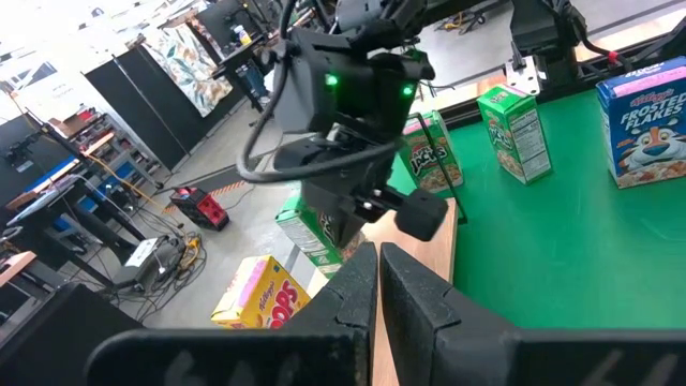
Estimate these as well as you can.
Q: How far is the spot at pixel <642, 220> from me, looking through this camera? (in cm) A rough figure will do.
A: 36 centimetres
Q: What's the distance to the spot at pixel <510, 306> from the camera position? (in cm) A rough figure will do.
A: 36 centimetres
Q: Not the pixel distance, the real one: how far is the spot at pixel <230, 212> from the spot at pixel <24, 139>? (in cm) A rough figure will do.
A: 164 centimetres
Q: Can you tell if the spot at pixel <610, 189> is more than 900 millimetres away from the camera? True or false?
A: False
